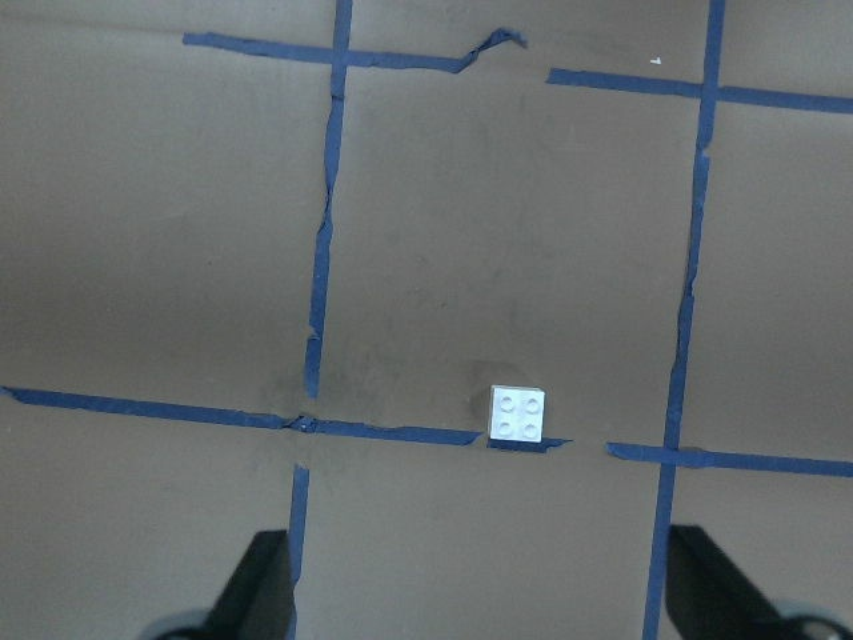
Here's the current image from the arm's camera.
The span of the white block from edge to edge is 3.2 centimetres.
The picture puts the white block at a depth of 38.6 centimetres.
